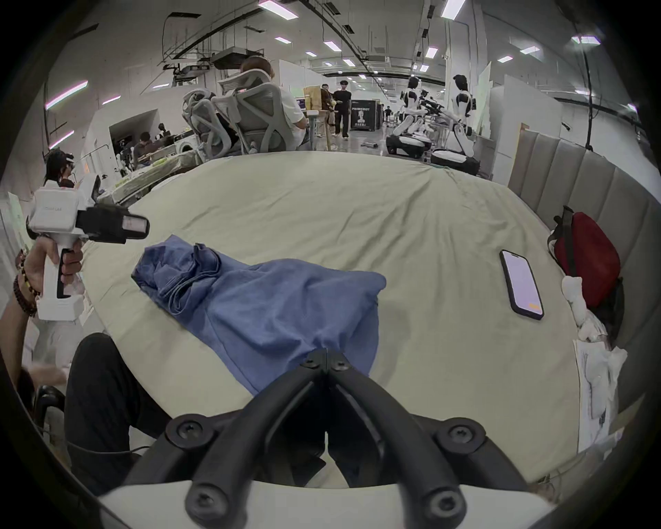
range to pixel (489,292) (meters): 0.245
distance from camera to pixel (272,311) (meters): 0.182
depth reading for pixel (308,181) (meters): 0.577
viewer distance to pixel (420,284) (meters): 0.265
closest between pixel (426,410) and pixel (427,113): pixel (426,410)
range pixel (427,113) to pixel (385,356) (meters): 3.731
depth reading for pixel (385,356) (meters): 0.193
